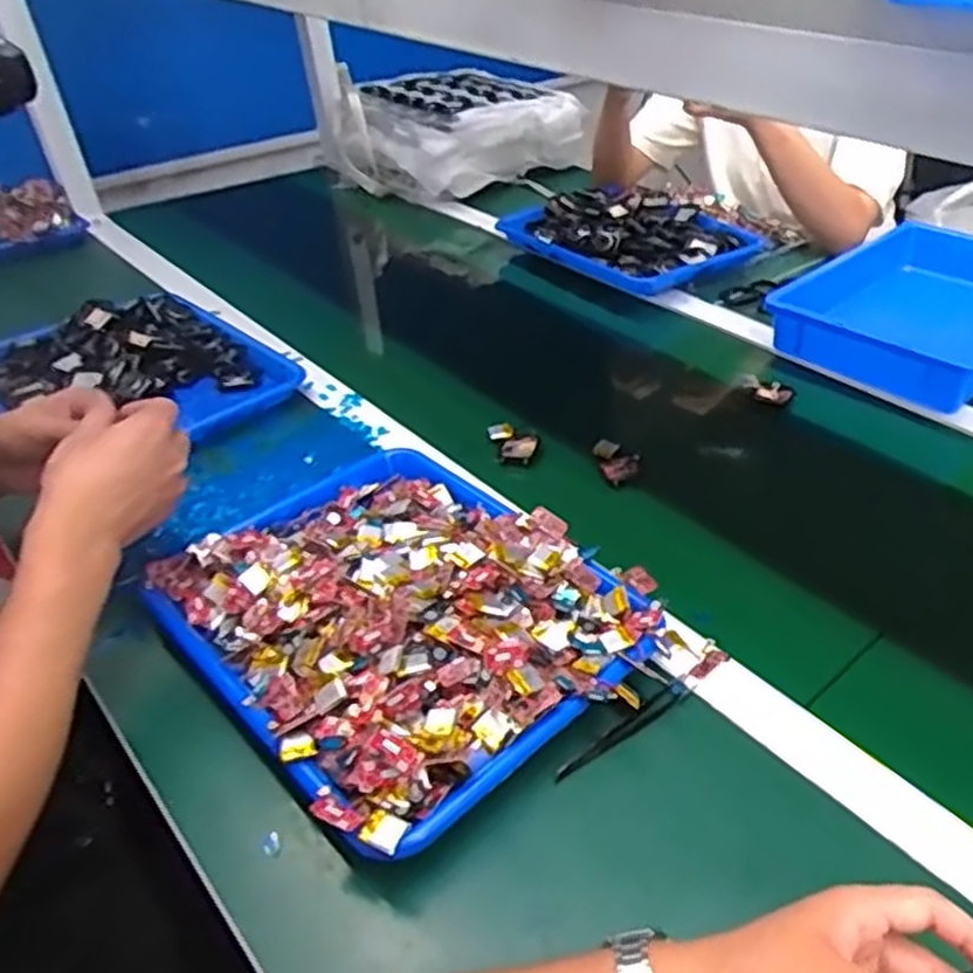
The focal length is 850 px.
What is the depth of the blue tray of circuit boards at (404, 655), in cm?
60.9
